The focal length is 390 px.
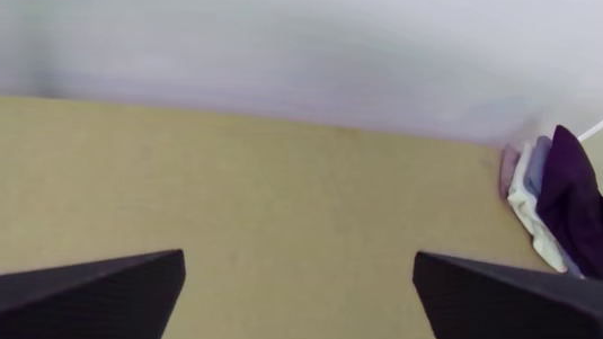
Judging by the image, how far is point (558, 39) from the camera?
0.565 metres

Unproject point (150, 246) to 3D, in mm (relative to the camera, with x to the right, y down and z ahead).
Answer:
(-167, 85, 403)

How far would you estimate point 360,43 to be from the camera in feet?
1.771

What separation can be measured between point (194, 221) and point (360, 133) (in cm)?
29.2

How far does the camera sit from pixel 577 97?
75.8 centimetres

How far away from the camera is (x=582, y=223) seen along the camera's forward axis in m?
0.581

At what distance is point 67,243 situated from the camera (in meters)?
0.363

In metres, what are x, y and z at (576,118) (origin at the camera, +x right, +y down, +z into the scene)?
(0.752, -0.135, 0.865)

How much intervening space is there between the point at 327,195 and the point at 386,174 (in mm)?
114

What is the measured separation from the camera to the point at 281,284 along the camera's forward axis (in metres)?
0.443

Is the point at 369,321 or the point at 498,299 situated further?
the point at 369,321

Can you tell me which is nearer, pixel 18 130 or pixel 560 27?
pixel 18 130

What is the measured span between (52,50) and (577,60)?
928 mm

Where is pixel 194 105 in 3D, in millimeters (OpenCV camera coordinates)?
(-174, -104, 610)

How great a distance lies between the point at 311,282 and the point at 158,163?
0.234 meters

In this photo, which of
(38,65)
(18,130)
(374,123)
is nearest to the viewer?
(18,130)

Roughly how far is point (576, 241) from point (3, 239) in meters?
0.876

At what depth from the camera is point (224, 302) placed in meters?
0.408

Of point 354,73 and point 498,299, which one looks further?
point 354,73

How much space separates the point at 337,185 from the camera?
21.16 inches

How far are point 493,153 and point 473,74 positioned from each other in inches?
7.12

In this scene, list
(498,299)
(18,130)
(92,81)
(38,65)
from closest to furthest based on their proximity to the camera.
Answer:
(498,299) → (18,130) → (38,65) → (92,81)

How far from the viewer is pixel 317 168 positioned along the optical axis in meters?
0.535
